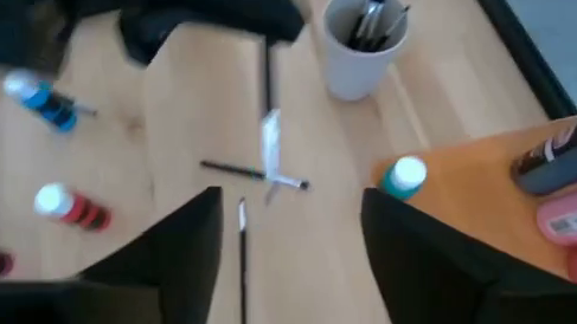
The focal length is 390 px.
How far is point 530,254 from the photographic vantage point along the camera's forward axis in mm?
424

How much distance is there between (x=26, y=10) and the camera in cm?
13.6

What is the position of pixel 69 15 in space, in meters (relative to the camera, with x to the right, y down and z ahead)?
(-0.102, -0.068, 0.167)

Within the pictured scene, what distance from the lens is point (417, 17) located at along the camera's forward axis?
52.7cm

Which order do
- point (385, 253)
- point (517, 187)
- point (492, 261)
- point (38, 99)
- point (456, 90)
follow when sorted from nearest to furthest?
point (492, 261) < point (385, 253) < point (38, 99) < point (517, 187) < point (456, 90)

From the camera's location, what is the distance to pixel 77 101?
0.489m

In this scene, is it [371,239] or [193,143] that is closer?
[371,239]

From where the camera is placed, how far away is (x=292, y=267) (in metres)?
0.421

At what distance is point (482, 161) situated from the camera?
1.504ft

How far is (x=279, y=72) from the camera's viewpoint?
1.641ft

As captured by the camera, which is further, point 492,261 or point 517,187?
point 517,187

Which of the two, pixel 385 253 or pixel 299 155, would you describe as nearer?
pixel 385 253

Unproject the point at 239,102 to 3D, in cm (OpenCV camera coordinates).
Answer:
(-6.3, -7.7, 48.7)

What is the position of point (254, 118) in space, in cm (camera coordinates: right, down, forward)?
(-4.4, -5.5, 47.9)

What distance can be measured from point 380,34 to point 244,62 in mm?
185

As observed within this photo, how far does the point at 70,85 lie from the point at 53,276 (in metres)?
0.248

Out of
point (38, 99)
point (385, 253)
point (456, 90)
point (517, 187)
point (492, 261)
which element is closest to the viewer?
point (492, 261)

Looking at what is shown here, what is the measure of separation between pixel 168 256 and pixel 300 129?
0.413m

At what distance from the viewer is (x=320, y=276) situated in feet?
1.372

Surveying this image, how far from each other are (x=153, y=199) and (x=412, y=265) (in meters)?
0.409

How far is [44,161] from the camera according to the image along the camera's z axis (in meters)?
0.462

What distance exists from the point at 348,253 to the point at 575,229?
21.0 centimetres

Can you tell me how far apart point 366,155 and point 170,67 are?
0.282 m
